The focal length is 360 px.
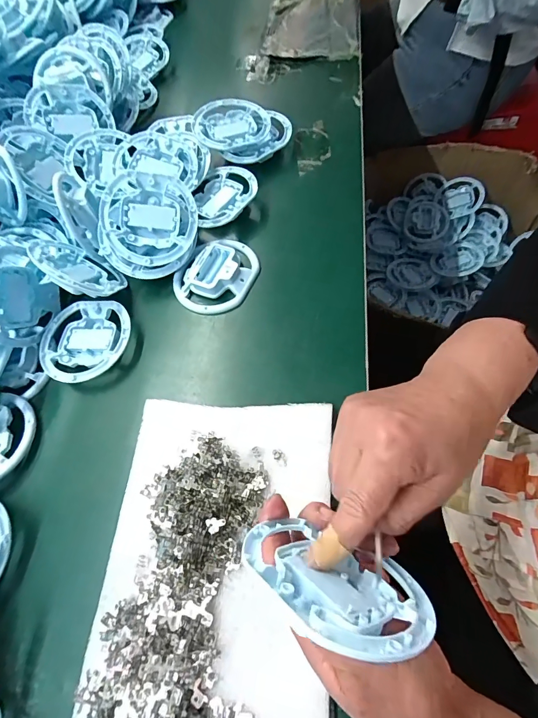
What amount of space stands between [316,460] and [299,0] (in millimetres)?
843

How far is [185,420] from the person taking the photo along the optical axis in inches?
14.10

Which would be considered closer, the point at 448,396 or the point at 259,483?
the point at 448,396

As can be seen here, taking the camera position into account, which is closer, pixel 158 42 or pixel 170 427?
pixel 170 427

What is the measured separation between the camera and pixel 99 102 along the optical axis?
1.667 ft

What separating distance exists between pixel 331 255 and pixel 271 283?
7.9 centimetres

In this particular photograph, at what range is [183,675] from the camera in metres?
0.26

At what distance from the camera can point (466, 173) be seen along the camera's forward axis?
0.85 meters

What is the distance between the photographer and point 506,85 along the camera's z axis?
2.351 feet

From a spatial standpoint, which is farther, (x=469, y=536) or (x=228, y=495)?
(x=469, y=536)

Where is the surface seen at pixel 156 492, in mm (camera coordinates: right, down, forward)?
(-102, 121, 330)

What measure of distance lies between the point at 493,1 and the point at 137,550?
81.8 cm

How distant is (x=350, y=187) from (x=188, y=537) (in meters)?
0.45

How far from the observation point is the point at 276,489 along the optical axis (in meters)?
0.31

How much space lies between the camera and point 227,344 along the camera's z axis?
15.71 inches

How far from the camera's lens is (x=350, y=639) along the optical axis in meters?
0.16

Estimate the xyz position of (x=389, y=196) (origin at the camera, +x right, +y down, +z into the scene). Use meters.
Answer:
(0.306, -0.413, 0.922)

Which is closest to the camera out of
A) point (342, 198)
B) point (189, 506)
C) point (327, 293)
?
point (189, 506)

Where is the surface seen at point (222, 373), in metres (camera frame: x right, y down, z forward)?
(-0.049, 0.015, 0.382)

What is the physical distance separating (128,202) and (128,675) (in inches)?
17.37

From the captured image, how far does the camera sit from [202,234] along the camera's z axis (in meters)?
0.49

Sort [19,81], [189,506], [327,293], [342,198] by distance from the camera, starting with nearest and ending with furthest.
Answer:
[189,506] → [327,293] → [342,198] → [19,81]

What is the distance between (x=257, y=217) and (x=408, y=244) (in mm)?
529
